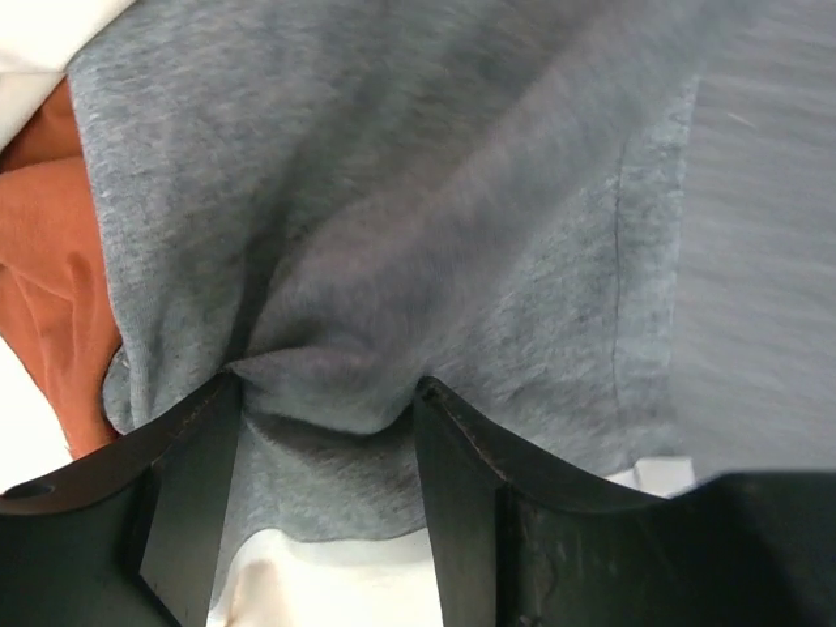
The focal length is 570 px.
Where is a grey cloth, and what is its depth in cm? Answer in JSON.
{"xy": [384, 170], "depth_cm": 13.8}
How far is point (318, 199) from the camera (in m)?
0.143
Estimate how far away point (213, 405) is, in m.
0.120
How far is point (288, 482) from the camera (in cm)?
15.7
